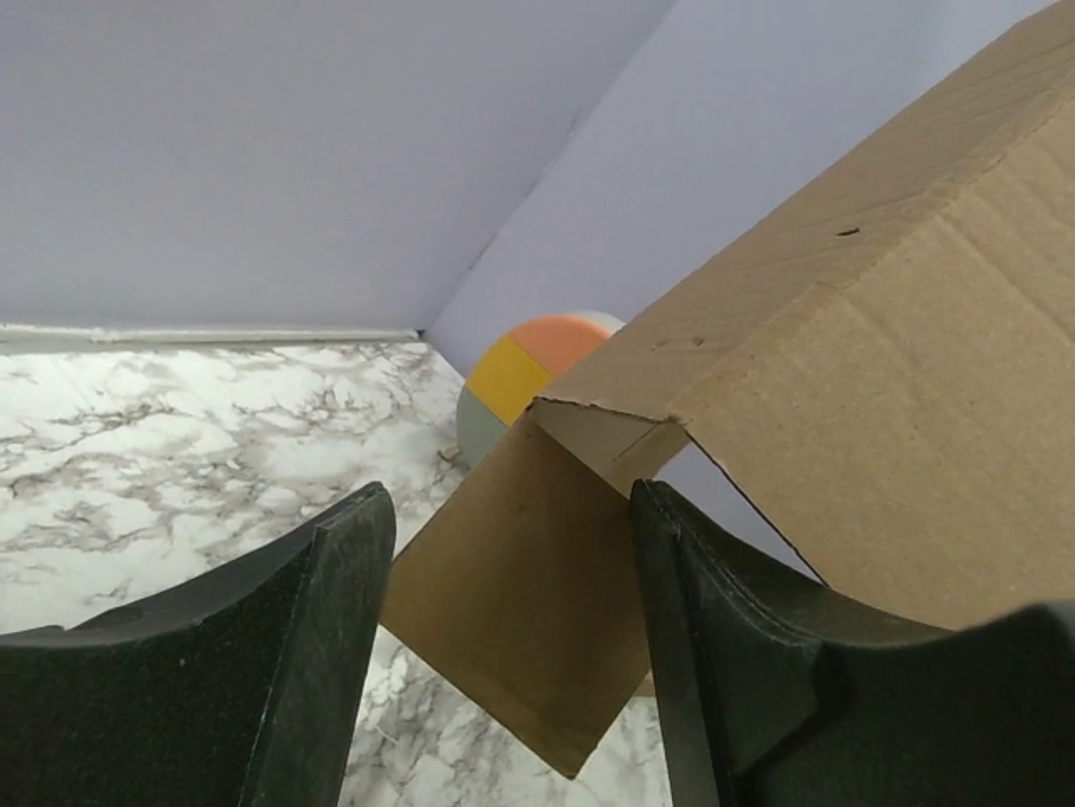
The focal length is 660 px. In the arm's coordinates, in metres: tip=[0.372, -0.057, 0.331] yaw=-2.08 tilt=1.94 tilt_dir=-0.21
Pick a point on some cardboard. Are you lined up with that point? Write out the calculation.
Cardboard: pixel (867, 360)
Where the gripper would land, going straight down: (511, 494)
Offset right in the image ≈ 0.028 m
Offset up in the image ≈ -0.021 m (measured in the arm's xy plane; from this camera angle, the point appears above the landing spot)
Image right, in the arm's axes = (cos(yaw), sin(yaw)) = (cos(-2.08), sin(-2.08)) = (-0.487, -0.873)
Image up, in the arm's axes = (-sin(yaw), cos(yaw)) = (0.873, -0.487)
Move = offset right · image right + offset up · image up = 0.028 · (-0.487, -0.873) + (-0.021) · (0.873, -0.487) = (-0.032, -0.014) m
New position = tip + move = (0.372, -0.057) + (-0.032, -0.014) = (0.340, -0.071) m
Distance to move = √((-0.032)² + (-0.014)²) = 0.035 m
Lined up (within 0.02 m)? 0.035 ≥ 0.02, so no
